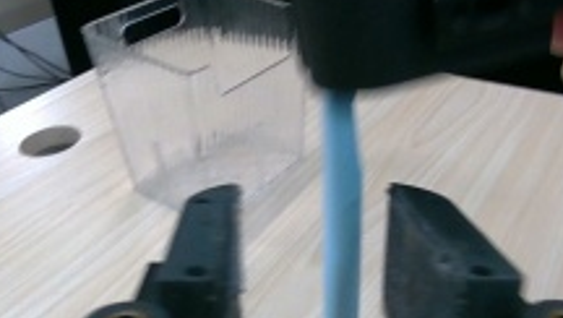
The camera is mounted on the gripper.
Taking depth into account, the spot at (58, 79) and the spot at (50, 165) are 156.7 centimeters apart.
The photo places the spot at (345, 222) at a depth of 9.6 centimeters.
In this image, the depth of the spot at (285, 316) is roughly 28.4 centimeters.
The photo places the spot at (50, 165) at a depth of 42.2 centimeters.
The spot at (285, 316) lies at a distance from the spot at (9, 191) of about 23.2 centimeters.
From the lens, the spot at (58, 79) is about 185.9 centimeters away.
